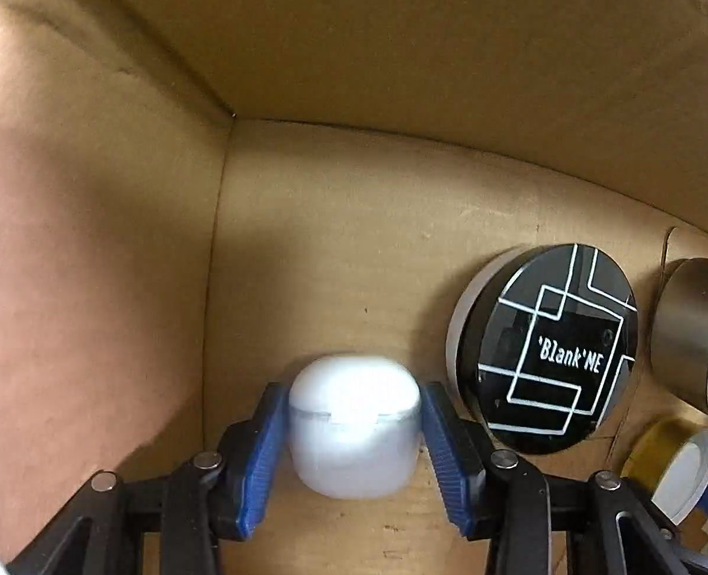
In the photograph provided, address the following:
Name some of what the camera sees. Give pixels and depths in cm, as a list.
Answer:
- cardboard box (409,44): 6.1 cm
- white earbud case (354,426): 10.5 cm

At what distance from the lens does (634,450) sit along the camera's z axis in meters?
0.13

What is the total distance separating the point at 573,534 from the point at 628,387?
0.11 meters

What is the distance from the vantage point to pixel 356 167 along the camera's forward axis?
121mm

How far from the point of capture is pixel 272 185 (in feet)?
0.40

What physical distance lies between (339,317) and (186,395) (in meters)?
0.06

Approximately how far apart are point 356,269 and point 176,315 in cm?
6.2

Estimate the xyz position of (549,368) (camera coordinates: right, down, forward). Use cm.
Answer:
(6.2, 2.5, 10.1)

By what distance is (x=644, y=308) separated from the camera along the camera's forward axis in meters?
0.13

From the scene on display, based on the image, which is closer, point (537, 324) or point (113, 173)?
point (113, 173)

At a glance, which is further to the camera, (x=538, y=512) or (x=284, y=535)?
(x=284, y=535)

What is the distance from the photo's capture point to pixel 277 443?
0.326 ft

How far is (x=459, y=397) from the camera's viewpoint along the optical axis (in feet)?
0.41

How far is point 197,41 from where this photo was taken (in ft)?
0.20

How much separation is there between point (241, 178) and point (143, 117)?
0.177 ft

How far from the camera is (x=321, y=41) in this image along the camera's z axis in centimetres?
6.4

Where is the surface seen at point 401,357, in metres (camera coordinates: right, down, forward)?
(0.017, 0.026, 0.129)

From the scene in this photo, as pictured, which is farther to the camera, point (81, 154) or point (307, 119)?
point (307, 119)
